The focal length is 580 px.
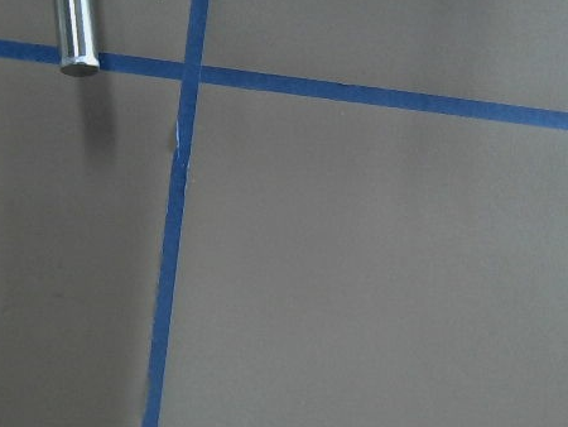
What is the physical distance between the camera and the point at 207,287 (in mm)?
342

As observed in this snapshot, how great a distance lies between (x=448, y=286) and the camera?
0.349 metres

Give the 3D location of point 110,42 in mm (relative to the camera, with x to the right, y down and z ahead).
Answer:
(-100, -98, 337)

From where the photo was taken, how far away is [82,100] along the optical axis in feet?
1.104

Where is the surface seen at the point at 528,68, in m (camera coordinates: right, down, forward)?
(0.143, -0.085, 0.349)

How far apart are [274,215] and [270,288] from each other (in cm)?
4.3

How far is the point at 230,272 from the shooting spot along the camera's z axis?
34.2 cm

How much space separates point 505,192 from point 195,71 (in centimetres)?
19.6

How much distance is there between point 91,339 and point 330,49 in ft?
0.720

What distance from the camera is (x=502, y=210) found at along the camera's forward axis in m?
0.350

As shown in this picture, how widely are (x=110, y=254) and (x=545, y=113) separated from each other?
269 mm

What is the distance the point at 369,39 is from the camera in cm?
34.4

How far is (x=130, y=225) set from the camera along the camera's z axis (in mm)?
339

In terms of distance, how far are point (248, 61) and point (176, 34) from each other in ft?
0.144

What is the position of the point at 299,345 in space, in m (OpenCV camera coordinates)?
(0.009, 0.079, 0.345)

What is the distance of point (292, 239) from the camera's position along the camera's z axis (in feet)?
1.128

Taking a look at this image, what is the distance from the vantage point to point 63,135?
33.6cm

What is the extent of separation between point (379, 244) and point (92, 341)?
17.9 cm
